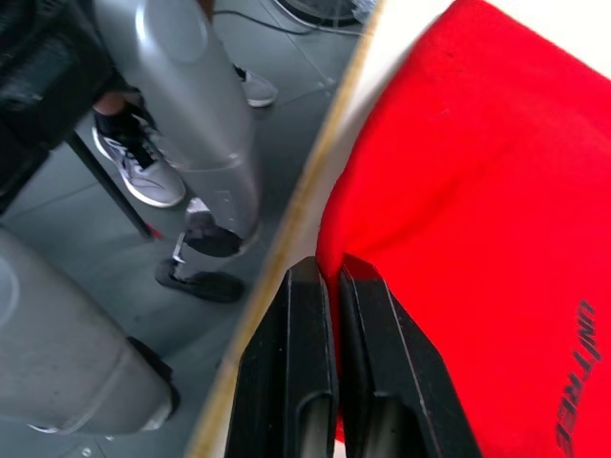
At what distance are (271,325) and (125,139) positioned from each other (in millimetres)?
776

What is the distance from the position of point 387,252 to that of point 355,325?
0.05 m

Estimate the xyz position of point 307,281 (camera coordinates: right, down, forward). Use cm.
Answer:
(0.1, 1.0, 7.7)

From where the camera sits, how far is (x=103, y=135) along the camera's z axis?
746 millimetres

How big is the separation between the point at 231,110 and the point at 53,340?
229 mm

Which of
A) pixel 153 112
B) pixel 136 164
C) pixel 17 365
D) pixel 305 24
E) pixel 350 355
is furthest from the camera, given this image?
pixel 305 24

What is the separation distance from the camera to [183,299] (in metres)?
0.79

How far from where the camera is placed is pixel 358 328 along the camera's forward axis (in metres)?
0.07

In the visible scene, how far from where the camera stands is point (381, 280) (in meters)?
0.08

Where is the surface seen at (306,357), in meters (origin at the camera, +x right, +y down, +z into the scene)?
(0.000, 0.021, 0.061)

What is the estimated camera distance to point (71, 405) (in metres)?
0.28

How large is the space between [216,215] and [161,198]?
0.35 m

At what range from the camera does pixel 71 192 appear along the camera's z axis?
82.5cm

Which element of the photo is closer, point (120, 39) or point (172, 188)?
point (120, 39)

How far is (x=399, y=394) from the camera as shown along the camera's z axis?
0.06 metres

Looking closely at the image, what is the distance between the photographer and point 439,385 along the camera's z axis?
0.06 m

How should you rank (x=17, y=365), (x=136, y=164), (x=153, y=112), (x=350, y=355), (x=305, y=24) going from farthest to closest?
(x=305, y=24)
(x=136, y=164)
(x=153, y=112)
(x=17, y=365)
(x=350, y=355)

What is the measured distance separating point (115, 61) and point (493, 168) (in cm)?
26.8

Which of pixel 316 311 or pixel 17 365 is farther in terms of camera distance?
pixel 17 365

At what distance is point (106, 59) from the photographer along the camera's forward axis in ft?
0.80

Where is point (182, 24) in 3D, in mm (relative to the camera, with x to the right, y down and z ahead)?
(-90, -154, 277)

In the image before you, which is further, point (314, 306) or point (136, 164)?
point (136, 164)

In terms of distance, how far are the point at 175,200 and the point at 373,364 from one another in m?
0.82
